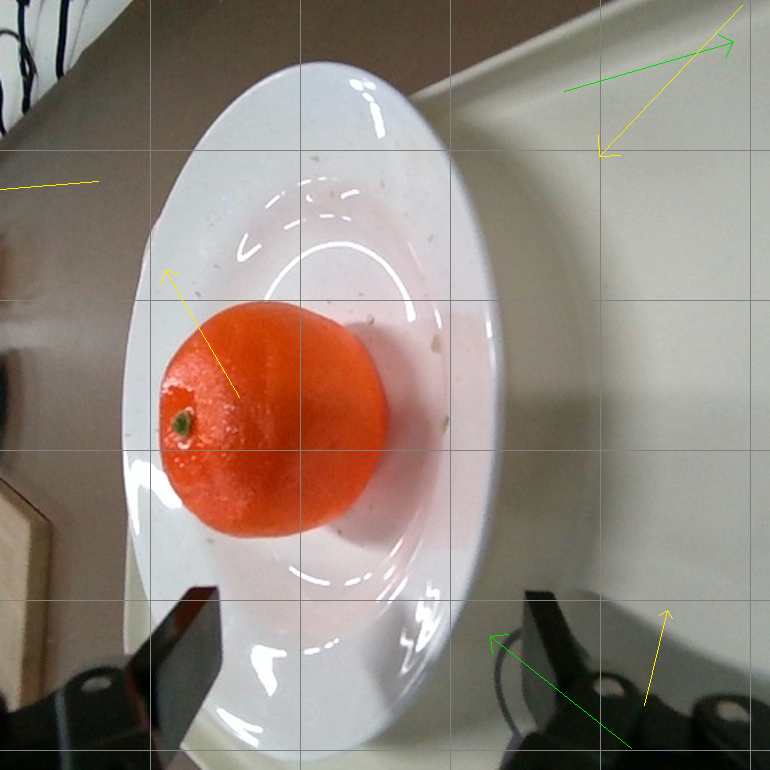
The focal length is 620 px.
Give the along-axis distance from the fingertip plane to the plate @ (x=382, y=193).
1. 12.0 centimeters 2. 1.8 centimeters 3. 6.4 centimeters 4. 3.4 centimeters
4

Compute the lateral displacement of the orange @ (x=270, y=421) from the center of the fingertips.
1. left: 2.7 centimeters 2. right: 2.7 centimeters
1

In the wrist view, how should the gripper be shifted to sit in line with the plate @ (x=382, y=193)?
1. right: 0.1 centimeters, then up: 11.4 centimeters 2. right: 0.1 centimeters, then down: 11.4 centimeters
1

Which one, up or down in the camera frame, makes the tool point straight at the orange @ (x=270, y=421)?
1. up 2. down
1

